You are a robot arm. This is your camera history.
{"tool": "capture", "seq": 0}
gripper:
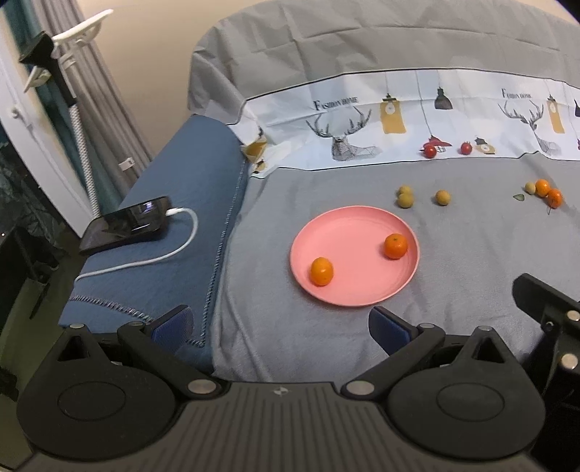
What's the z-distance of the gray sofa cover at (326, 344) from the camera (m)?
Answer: It's 0.334 m away.
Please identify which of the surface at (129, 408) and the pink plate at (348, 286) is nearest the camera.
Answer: Going with the surface at (129, 408).
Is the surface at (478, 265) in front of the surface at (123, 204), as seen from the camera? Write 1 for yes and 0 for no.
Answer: 1
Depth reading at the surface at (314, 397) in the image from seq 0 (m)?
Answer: Around 0.056 m.
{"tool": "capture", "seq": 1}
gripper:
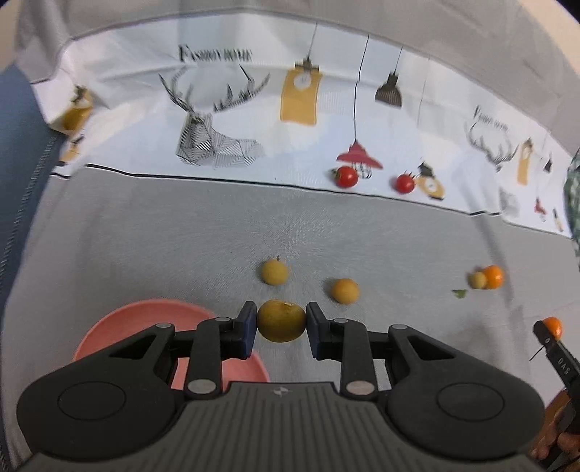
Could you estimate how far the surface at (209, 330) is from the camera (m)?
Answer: It's about 0.092 m away.
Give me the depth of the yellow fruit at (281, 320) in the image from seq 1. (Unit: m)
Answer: I'd say 0.130 m.
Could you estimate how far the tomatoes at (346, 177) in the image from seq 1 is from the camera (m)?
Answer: Around 0.356 m.
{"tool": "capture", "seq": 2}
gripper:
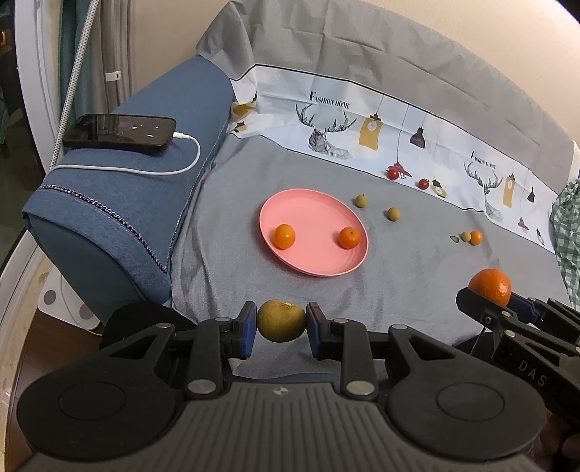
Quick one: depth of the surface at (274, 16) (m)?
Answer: Somewhere near 0.546 m.
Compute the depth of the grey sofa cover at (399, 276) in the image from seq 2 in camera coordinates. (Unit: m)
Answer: Roughly 0.468 m.
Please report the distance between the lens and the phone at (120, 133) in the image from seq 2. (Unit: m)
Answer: Roughly 0.293 m.
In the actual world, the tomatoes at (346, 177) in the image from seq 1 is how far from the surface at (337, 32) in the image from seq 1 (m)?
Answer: Looks like 0.245 m.
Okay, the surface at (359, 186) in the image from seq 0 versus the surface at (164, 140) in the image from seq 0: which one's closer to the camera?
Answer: the surface at (359, 186) in the image from seq 0
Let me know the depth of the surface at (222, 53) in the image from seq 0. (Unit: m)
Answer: 0.589 m from the camera.
